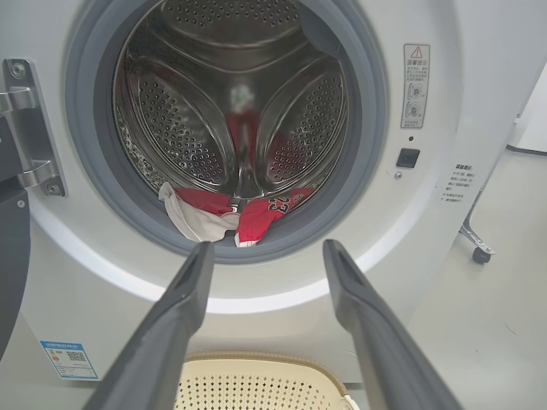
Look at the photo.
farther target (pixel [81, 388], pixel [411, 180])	pixel [81, 388]
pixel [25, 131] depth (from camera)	10.8 inches
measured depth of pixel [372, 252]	14.3 inches
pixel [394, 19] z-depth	10.0 inches
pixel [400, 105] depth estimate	11.5 inches
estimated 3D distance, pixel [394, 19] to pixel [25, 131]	14.9 inches
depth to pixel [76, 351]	16.6 inches
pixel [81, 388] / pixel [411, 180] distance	25.7 inches
